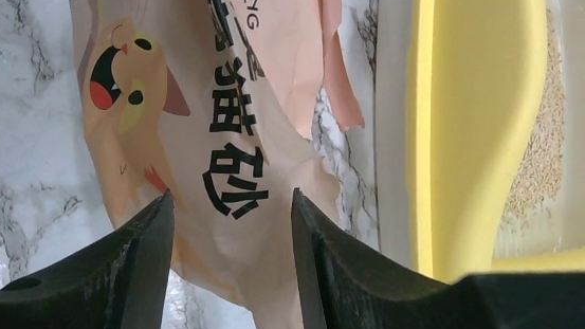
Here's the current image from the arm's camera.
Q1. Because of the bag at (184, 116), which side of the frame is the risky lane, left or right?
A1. left

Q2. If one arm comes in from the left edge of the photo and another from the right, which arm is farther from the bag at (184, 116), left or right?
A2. right

